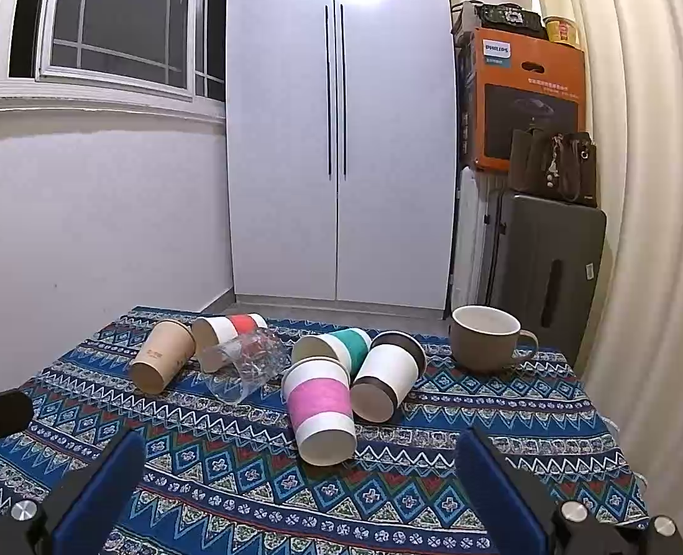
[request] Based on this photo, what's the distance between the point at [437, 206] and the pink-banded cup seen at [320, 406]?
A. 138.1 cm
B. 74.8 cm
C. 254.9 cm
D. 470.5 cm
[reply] A
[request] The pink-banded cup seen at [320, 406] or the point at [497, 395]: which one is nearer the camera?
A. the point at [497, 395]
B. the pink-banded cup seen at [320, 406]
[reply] B
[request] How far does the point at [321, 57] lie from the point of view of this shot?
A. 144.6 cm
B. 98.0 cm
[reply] A
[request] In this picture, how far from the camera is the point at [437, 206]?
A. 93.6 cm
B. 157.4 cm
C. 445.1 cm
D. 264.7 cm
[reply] B
